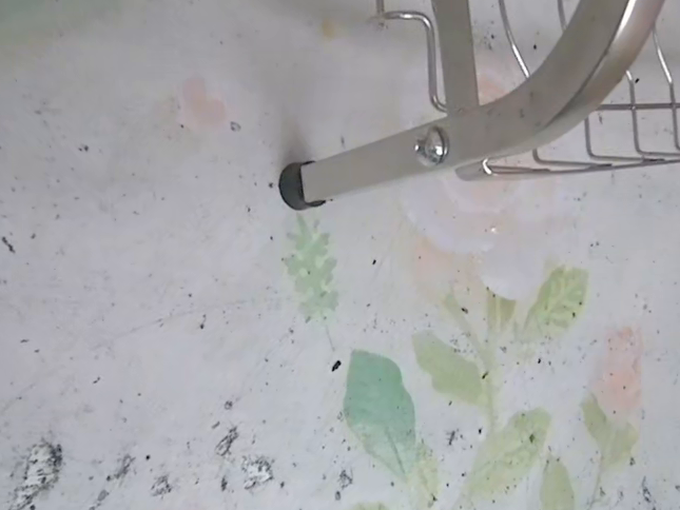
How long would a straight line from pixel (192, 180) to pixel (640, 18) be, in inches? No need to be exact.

6 in

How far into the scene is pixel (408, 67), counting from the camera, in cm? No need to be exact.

29 cm

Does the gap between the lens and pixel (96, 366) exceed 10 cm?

yes

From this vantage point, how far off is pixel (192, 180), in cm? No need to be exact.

23 cm

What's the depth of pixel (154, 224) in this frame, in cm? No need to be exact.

23 cm

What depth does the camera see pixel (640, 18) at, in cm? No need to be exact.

13 cm

